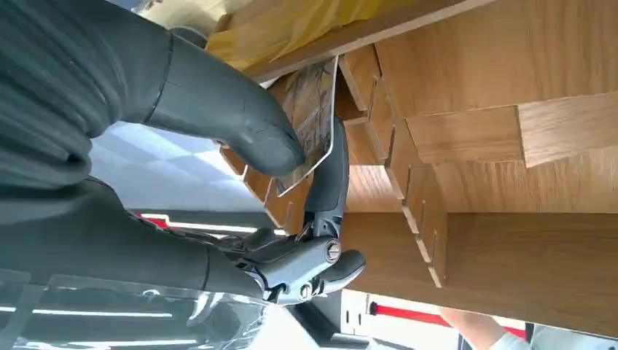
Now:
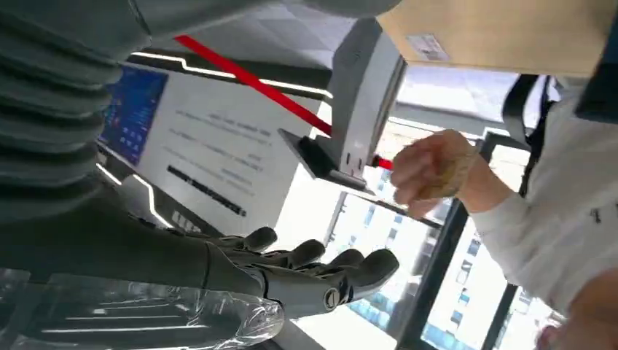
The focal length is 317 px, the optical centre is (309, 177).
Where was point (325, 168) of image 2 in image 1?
[326, 331]
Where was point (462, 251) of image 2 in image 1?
out of view
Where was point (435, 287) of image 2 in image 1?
out of view
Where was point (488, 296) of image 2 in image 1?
out of view
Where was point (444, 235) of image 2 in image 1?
out of view
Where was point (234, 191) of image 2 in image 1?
out of view
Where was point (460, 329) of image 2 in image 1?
out of view
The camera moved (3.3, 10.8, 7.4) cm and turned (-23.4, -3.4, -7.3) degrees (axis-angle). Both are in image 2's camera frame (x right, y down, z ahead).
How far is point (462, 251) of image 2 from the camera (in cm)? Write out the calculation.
Same point in image 1: out of view, so can't triangulate
Depth ≈ 293.7 cm
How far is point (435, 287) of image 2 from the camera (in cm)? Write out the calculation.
Same point in image 1: out of view, so can't triangulate
Depth ≈ 297.9 cm
